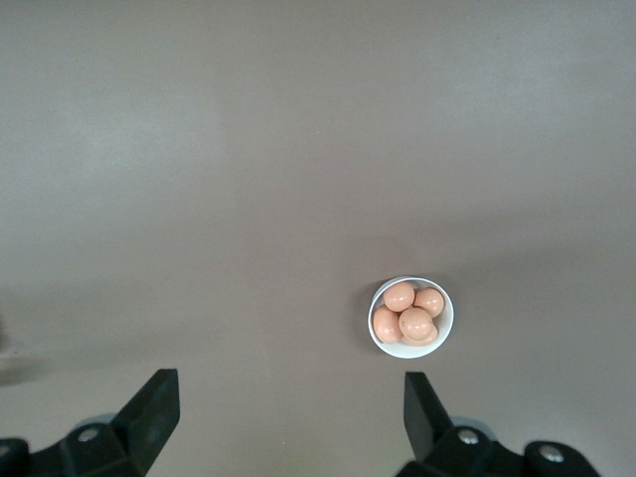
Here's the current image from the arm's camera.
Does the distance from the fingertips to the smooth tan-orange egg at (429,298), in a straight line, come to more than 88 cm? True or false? false
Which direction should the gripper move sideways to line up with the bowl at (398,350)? right
